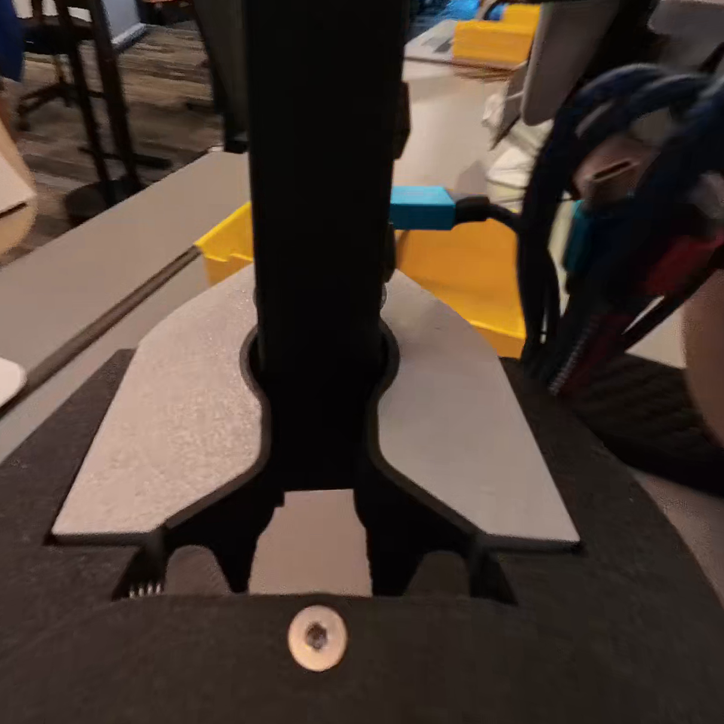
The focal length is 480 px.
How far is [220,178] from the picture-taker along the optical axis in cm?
73.1

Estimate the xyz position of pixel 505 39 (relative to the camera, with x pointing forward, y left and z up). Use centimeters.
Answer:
(164.6, -51.4, 118.5)

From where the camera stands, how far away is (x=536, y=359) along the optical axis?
122 mm

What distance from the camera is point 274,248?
0.071m

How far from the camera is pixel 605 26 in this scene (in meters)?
0.151

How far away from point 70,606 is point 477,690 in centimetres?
4.4

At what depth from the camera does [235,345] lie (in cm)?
9.3

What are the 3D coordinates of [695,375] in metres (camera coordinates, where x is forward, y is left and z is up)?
(0.342, -0.217, -0.003)

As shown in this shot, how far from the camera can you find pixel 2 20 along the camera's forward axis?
84.99 inches

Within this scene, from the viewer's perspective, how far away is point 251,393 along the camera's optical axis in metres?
0.084

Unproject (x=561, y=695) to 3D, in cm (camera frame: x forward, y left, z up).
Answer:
(5.2, -1.8, -3.1)

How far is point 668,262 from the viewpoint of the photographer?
91mm

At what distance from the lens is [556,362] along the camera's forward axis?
0.380 ft
